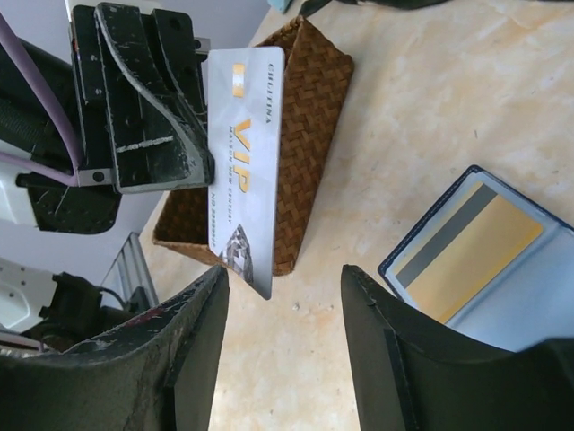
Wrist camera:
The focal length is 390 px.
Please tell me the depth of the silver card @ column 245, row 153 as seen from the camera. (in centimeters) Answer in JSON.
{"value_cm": 14.0}
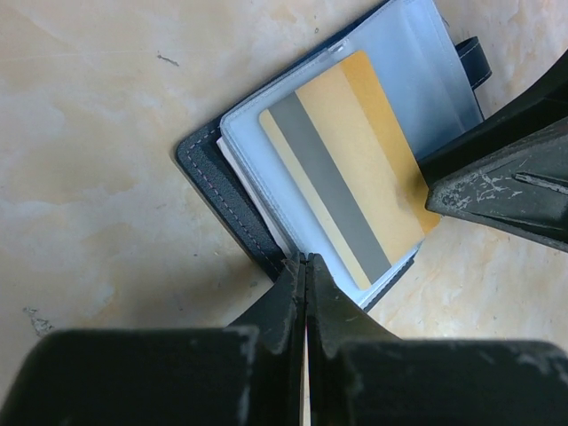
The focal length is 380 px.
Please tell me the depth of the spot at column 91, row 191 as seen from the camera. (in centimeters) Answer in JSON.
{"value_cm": 12.1}
